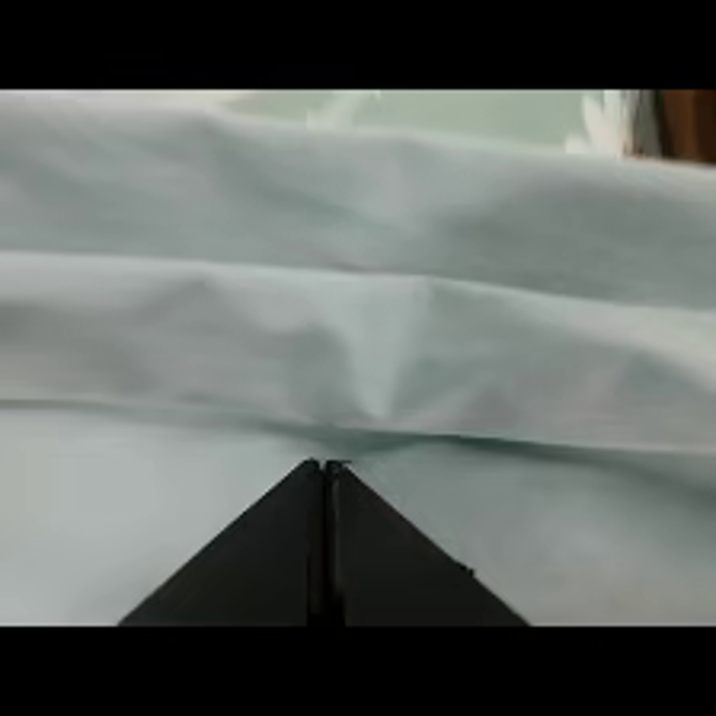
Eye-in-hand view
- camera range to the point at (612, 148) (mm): 384
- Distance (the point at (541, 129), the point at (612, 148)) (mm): 62
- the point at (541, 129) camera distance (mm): 343
